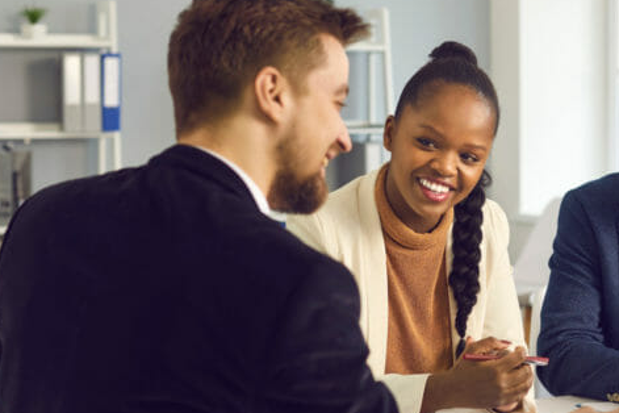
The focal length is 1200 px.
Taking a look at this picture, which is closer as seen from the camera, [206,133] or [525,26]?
[206,133]

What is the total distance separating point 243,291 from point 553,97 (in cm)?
473

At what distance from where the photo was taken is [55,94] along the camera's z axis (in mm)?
4989

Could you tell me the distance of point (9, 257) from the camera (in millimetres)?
1334

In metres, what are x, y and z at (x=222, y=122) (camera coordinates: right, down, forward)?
(-0.09, -0.09, 1.32)

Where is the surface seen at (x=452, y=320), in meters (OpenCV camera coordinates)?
(0.24, 0.19, 2.05)

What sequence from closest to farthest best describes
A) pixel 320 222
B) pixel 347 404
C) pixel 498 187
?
1. pixel 347 404
2. pixel 320 222
3. pixel 498 187

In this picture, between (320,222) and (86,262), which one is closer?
(86,262)

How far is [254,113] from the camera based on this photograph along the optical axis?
1.32m

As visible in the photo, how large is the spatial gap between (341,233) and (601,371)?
1.58ft

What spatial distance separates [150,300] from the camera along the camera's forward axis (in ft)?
3.80

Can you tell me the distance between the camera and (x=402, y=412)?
5.64 ft

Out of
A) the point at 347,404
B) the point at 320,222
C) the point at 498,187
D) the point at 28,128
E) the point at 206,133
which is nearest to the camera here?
the point at 347,404

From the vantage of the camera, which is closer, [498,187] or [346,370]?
[346,370]

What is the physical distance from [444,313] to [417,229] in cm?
15

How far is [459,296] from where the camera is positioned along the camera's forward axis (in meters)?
2.03

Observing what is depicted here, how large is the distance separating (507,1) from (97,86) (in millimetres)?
2028

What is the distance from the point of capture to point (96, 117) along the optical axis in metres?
4.81

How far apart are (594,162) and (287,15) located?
4.68 meters

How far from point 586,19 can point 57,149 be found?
100 inches

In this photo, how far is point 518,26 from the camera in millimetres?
5583

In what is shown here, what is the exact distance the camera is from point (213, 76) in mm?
1319

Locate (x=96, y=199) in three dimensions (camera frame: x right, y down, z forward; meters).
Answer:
(-0.22, -0.01, 1.26)
